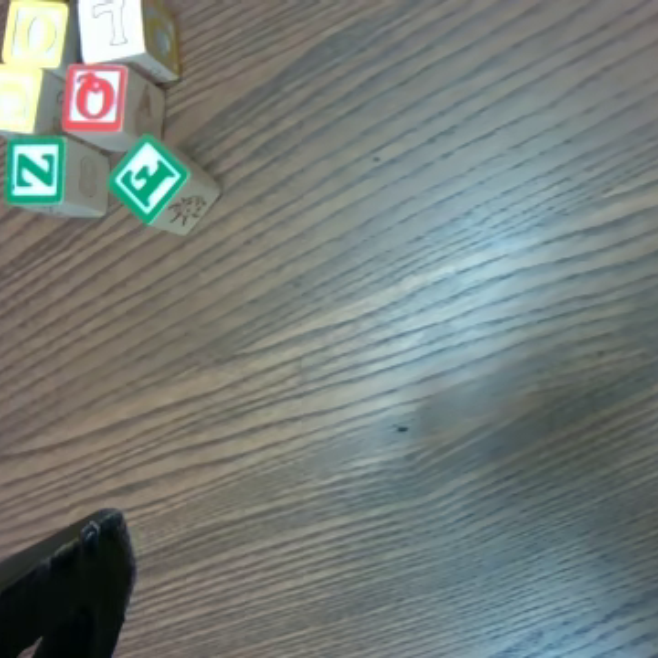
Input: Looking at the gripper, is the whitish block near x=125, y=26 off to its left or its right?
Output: left
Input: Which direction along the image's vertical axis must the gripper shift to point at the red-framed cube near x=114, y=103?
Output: up
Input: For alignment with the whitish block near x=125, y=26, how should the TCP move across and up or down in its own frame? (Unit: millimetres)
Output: left 130 mm, up 84 mm
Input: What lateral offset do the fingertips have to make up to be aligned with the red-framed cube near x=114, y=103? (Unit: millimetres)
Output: left 134 mm
